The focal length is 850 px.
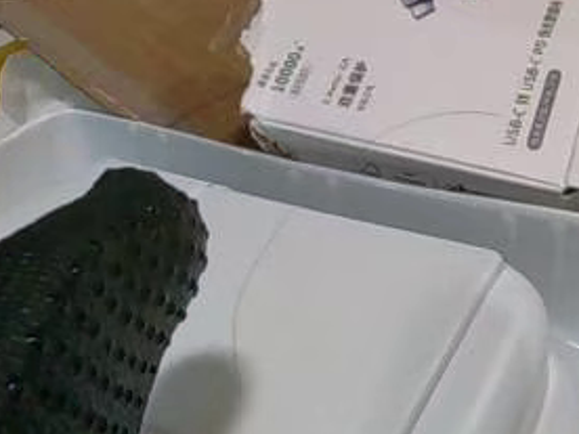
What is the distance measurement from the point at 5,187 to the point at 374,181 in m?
0.088

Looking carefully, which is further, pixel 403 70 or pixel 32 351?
pixel 403 70

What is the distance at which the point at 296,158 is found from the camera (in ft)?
0.627

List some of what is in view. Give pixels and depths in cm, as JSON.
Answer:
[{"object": "white plastic tray", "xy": [368, 432], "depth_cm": 12.6}, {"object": "torn cardboard box", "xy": [470, 68], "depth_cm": 18.3}]

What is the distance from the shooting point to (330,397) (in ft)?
0.423

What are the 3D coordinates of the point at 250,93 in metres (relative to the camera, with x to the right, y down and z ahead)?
(-0.008, -0.028, 0.191)

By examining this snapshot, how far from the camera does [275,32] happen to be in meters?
0.198

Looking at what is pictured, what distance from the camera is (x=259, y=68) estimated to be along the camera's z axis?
0.636ft

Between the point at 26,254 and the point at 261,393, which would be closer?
the point at 26,254

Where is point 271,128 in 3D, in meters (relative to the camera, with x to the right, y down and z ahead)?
(-0.004, -0.020, 0.187)

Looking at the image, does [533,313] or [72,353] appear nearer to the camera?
[72,353]

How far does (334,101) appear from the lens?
7.22 inches

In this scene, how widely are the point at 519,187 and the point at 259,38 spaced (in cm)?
7.2

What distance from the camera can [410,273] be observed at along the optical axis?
0.147 m

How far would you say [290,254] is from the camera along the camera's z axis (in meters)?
0.154

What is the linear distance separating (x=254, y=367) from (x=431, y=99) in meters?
0.074

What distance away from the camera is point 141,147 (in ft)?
0.679
